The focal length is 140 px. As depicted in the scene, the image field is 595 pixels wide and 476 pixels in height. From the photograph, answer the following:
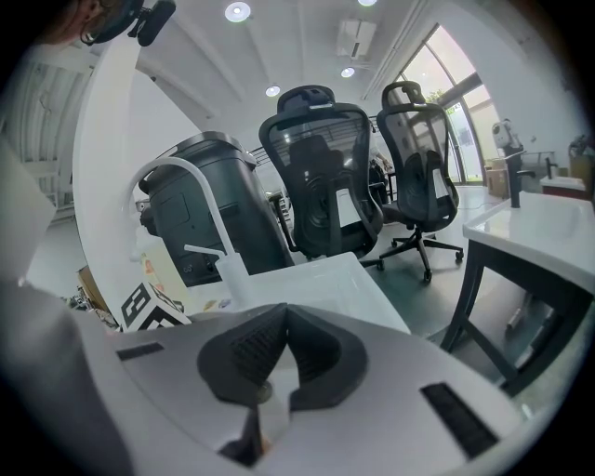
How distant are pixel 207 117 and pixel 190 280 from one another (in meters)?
5.850

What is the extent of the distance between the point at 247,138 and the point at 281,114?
5.364m

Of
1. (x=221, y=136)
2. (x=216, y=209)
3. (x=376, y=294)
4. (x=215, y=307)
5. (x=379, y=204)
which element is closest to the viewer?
(x=376, y=294)

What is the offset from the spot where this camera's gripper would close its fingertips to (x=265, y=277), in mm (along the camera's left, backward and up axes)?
(61, -236, -49)

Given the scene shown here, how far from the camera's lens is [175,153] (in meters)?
0.385

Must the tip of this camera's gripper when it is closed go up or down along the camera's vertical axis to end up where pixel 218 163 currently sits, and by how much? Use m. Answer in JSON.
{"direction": "up", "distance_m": 0.343}

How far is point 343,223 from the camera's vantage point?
0.586 meters

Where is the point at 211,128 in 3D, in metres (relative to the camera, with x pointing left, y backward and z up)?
(2.863, -3.843, 3.843)

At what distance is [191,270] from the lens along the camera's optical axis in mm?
530

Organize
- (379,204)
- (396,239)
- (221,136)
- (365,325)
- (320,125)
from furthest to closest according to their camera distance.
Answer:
(396,239), (379,204), (320,125), (221,136), (365,325)

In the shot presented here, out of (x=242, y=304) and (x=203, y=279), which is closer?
(x=242, y=304)

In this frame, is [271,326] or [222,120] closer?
[271,326]

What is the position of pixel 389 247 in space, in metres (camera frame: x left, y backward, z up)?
(-0.966, -1.240, -0.108)

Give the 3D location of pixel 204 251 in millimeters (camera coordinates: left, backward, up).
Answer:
(179, -261, -30)

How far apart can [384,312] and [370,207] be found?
2.064ft

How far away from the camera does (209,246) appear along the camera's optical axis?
0.511m

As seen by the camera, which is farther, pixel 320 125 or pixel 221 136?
pixel 320 125

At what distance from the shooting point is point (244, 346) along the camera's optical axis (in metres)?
0.063

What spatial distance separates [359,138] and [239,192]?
591 millimetres

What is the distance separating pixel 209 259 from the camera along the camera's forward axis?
52.3 cm

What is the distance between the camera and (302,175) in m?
0.591

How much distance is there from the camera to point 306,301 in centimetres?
24.6

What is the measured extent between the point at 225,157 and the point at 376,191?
2.954 ft

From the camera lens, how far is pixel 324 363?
66mm

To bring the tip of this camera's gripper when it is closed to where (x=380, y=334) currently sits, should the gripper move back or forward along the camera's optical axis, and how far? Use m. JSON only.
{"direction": "back", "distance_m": 0.050}

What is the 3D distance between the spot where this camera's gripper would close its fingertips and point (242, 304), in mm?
215

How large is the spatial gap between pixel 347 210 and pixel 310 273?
391mm
